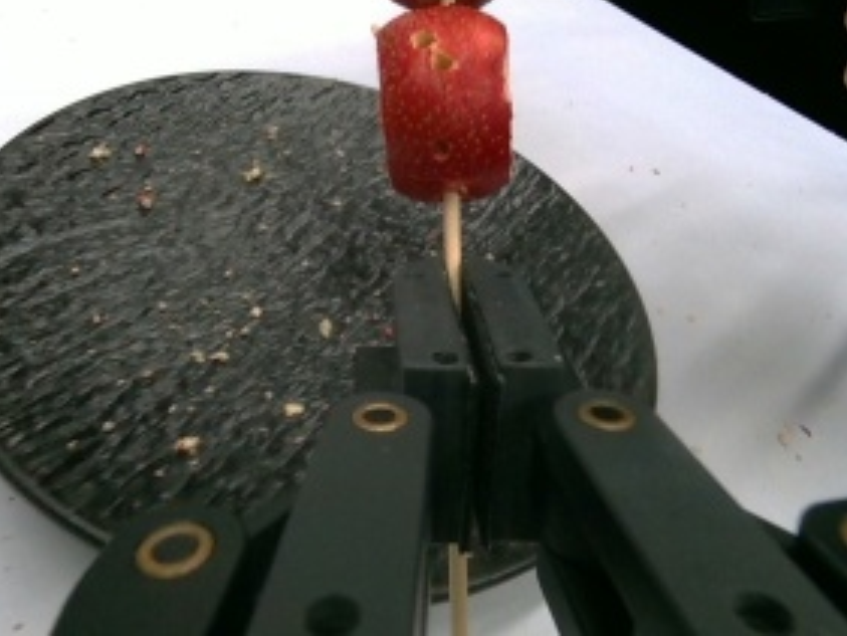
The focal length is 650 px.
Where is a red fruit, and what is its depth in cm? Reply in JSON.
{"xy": [441, 43], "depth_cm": 9.3}
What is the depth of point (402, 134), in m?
0.096
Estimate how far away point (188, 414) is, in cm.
15.9
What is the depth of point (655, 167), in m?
0.339
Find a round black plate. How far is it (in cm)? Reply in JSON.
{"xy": [182, 236], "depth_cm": 20.5}
